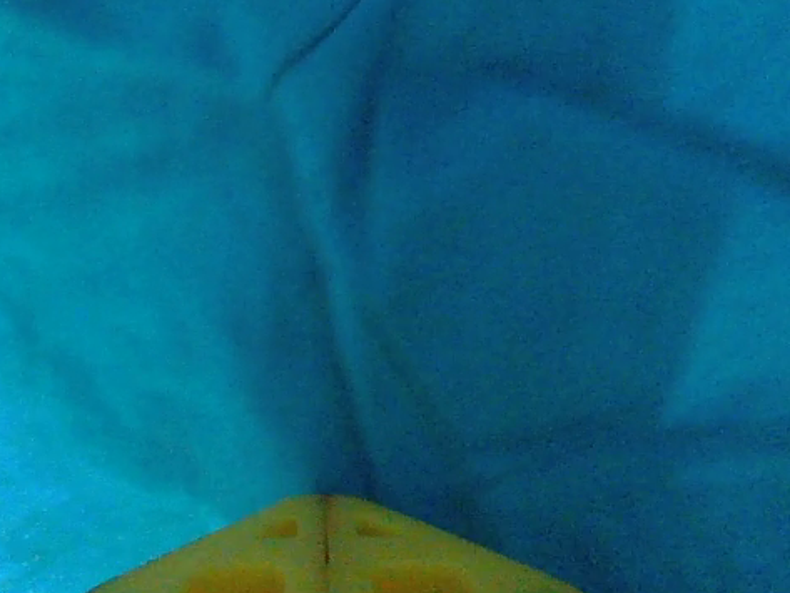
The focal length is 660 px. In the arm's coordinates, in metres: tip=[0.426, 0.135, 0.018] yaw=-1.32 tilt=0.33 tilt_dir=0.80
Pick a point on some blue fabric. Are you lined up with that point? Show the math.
Blue fabric: at (206, 201)
Going straight down, the gripper lands at: (331, 519)
Gap right in the picture: about -0.016 m
Gap up in the picture: about 0.046 m
Picture right, in the arm's axes = (cos(yaw), sin(yaw)) = (cos(-1.32), sin(-1.32)) = (0.248, -0.969)
Picture up, in the arm's axes = (-sin(yaw), cos(yaw)) = (0.969, 0.248)
Move = gap right * picture right + gap up * picture up = -0.016 * (0.248, -0.969) + 0.046 * (0.969, 0.248) = (0.041, 0.027) m
Target = tip + move = (0.426, 0.135) + (0.041, 0.027) = (0.467, 0.162) m
Length of the move = sqrt(0.041^2 + 0.027^2) = 0.049 m
Lined up (within 0.02 m)? 0.049 >= 0.02, so no
